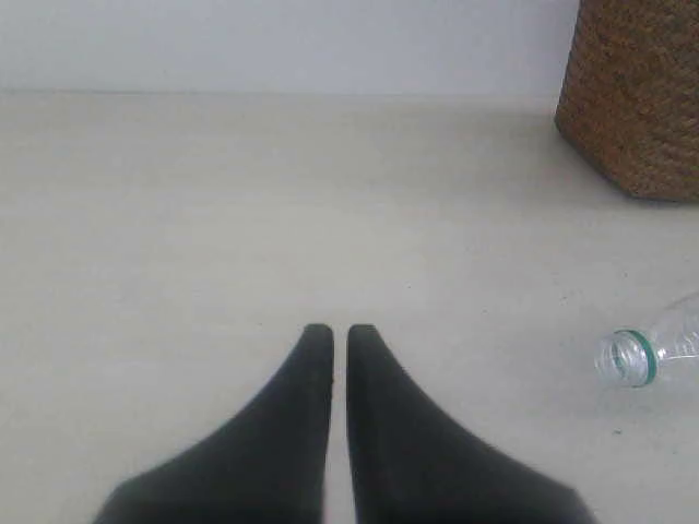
The point at (197, 124) — depth? (in centimeters)
roughly 53.6 cm
The basket @ (639, 99) — depth? (in centimeters)
roughly 39.5 cm
The point at (442, 223) — depth? (in centimeters)
roughly 41.7 cm
The point at (661, 52) — depth? (in centimeters)
roughly 36.4 cm
The point at (168, 369) — depth? (in centimeters)
roughly 30.4 cm
The point at (165, 282) — depth? (in centimeters)
roughly 35.9 cm
